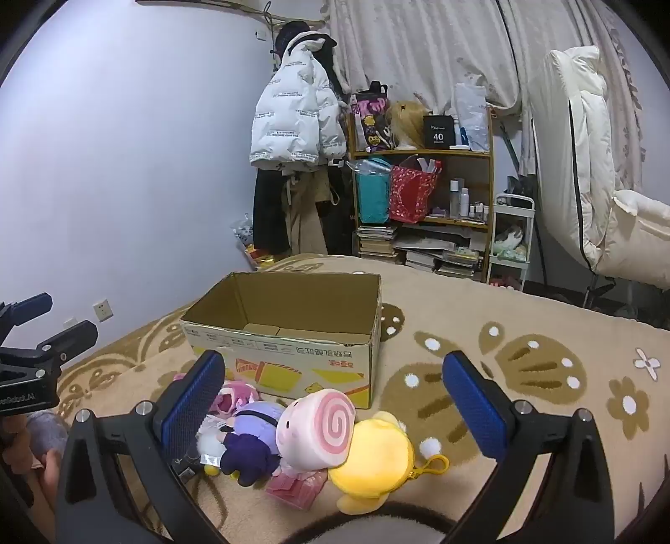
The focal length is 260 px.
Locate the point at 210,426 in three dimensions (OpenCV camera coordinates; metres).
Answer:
(-0.139, 0.168, 0.231)

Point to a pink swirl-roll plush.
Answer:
[318, 431]

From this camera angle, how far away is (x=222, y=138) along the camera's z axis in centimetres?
117.2

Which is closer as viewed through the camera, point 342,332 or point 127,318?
point 342,332

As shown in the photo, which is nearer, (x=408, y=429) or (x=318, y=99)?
(x=408, y=429)

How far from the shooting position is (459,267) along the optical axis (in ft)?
3.820

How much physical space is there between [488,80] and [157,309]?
1.990m

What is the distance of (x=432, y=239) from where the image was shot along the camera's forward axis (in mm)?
1204

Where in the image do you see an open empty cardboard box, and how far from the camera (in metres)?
(289, 355), 0.259 metres

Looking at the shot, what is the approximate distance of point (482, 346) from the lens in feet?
1.142

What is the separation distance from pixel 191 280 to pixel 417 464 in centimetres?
134.8

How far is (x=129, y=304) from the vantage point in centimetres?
96.4

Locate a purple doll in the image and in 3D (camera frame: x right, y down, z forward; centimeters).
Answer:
(251,444), at (-7.8, 15.7, 19.8)

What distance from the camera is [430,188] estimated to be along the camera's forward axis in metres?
1.033

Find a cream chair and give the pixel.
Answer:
(599, 188)

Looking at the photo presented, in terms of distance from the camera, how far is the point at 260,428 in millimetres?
212

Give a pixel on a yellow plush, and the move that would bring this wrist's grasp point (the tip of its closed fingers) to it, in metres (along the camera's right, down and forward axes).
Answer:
[373,460], offset (0.034, 0.127, 0.057)

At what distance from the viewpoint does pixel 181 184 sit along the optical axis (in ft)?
3.527

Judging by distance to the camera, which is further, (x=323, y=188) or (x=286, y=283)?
(x=323, y=188)

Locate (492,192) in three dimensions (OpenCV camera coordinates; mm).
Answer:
(666, -360, 901)

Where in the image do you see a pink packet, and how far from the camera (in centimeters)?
[297,488], 17.7 centimeters

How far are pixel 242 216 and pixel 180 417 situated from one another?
1.475 m

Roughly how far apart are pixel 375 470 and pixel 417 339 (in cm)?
23.9
